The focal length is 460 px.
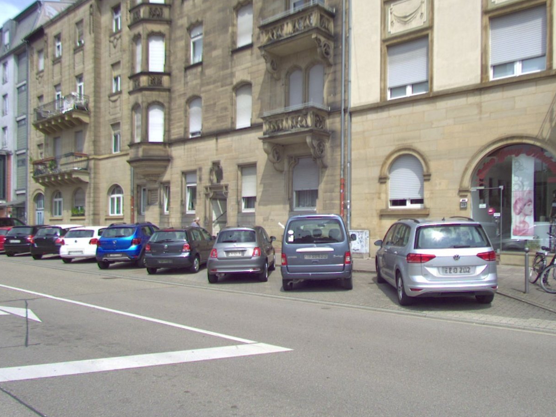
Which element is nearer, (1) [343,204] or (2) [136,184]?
(1) [343,204]

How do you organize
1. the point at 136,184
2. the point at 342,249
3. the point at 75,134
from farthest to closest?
the point at 75,134
the point at 136,184
the point at 342,249

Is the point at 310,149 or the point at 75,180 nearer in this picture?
the point at 310,149

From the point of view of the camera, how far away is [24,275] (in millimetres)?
15954

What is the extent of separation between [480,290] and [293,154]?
11959 mm

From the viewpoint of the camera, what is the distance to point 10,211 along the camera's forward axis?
39.9 m

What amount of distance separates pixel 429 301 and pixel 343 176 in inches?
335

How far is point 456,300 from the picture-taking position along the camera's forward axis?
29.2 feet

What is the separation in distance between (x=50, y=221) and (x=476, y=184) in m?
29.4

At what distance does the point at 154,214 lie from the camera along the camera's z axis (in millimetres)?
25431

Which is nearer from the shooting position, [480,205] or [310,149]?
[480,205]

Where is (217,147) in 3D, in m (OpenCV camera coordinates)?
(-2.84, -2.82, 22.05)

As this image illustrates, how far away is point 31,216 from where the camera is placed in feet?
121

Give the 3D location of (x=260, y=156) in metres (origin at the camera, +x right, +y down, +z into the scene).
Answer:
(-0.75, -2.22, 20.12)

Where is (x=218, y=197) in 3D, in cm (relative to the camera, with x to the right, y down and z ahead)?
(-292, -50, 2305)

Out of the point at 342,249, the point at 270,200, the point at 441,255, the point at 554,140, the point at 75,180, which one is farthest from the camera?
the point at 75,180

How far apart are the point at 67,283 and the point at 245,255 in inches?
209

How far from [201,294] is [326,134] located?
28.3 ft

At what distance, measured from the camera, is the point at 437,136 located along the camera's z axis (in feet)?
48.1

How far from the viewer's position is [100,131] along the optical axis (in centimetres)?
2977

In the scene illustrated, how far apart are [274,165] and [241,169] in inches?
106

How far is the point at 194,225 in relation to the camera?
21305 millimetres

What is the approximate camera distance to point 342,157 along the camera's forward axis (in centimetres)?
1701
